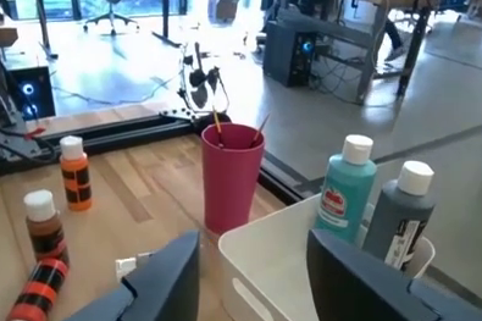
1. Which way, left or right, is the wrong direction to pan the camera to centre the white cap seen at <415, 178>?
Left
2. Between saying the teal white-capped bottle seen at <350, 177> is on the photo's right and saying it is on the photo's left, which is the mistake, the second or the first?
The second
